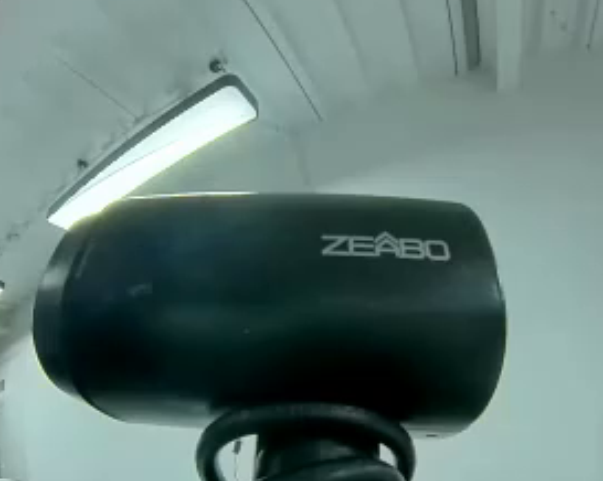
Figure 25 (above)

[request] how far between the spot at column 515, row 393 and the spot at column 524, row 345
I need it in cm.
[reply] 17.7
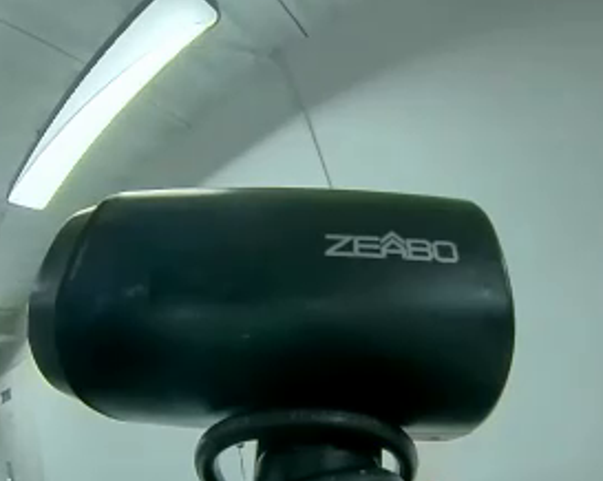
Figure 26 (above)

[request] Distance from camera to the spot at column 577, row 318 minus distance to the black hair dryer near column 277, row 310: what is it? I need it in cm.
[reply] 60.1
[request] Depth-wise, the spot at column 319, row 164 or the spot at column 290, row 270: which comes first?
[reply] spot at column 290, row 270
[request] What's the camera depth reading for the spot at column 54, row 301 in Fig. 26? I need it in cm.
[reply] 8.3
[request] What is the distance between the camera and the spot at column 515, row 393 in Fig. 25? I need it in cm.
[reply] 93.5
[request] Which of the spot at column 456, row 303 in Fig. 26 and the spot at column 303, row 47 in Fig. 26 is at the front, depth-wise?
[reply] spot at column 456, row 303 in Fig. 26
